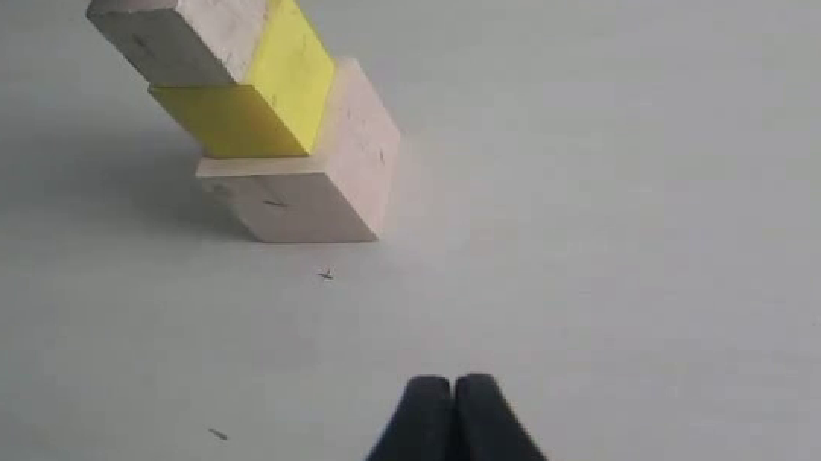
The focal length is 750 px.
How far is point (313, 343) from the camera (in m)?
0.43
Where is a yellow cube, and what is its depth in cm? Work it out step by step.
Position in the image: (265, 116)
Edges: (200, 144), (321, 45)
Apparent span = √((321 − 200)² + (144 − 45)²) = 156 px
Physical span ≈ 8.3 cm
Depth = focal length × physical span ÷ apparent span = 750 × 8.3 ÷ 156 = 39.9 cm
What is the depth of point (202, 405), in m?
0.43
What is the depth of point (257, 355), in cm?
43.9
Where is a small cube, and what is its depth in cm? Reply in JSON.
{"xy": [326, 195], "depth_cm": 40.7}
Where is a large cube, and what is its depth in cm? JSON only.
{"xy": [187, 20], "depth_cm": 31.2}
